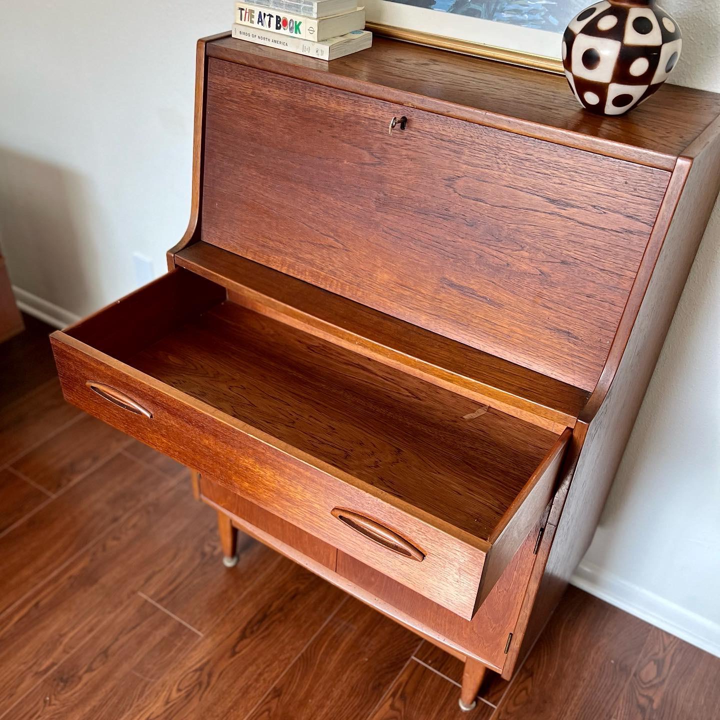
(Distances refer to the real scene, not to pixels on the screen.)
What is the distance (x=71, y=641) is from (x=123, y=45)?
4.09 feet

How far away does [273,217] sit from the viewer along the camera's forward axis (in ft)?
3.76

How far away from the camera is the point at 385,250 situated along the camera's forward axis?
105 cm

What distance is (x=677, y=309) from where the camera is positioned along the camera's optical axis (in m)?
1.19

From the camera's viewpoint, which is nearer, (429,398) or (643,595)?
(429,398)

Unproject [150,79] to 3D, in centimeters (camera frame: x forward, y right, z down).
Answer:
(157, -45, -61)

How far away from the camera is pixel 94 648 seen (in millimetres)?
1419

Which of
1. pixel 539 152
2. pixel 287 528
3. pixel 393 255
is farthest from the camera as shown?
pixel 287 528

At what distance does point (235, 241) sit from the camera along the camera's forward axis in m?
1.21

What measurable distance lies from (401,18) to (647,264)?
590 millimetres

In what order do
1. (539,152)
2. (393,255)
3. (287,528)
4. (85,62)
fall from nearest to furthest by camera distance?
(539,152), (393,255), (287,528), (85,62)

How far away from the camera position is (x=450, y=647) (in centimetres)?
127

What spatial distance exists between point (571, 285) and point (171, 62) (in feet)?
3.39

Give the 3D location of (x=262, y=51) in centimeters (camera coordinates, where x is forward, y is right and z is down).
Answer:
(107, -14, -46)

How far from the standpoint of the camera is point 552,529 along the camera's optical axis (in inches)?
40.9

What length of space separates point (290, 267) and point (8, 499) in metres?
1.02

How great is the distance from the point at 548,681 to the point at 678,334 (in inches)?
28.3

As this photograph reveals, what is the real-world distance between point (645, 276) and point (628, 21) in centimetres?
29

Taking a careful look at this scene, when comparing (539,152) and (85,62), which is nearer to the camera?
(539,152)

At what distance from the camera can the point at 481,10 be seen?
3.54 ft

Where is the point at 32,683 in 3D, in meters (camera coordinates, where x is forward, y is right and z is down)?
(1.35, -0.61, 0.61)

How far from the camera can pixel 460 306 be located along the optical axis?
3.34 ft

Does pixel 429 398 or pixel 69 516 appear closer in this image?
pixel 429 398
